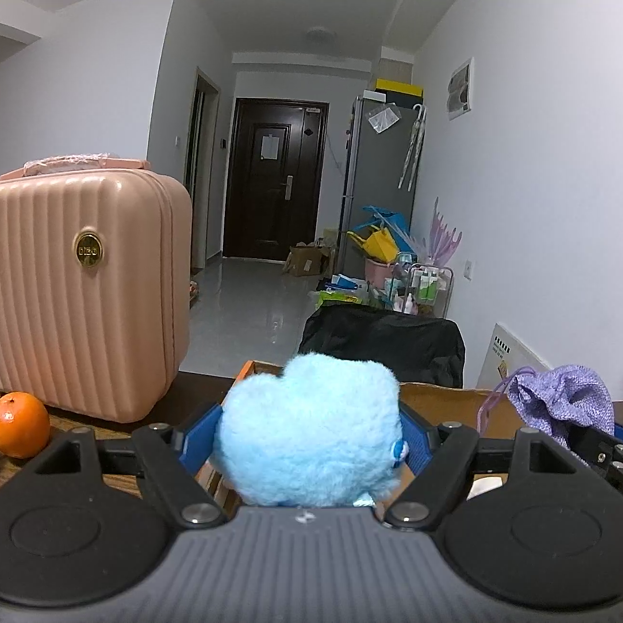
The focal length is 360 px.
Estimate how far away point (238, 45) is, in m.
3.241
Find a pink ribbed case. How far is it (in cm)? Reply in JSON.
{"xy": [97, 340], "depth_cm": 26.6}
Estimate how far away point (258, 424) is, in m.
0.122
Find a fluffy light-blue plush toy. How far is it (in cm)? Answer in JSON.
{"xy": [312, 435], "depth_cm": 11.8}
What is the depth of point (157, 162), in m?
2.348
